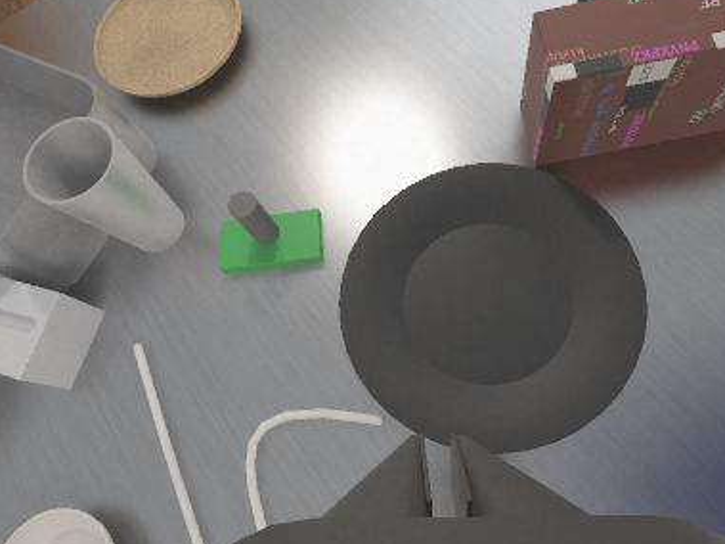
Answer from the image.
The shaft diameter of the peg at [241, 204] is 0.022 metres.
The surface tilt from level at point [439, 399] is 15°.
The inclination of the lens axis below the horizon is 67°.
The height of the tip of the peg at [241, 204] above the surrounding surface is 0.051 metres.
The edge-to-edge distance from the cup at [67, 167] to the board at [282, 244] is 0.039 metres.
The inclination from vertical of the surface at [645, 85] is 0°.
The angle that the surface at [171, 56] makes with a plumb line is 90°.
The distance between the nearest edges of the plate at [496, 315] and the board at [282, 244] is 0.026 metres.
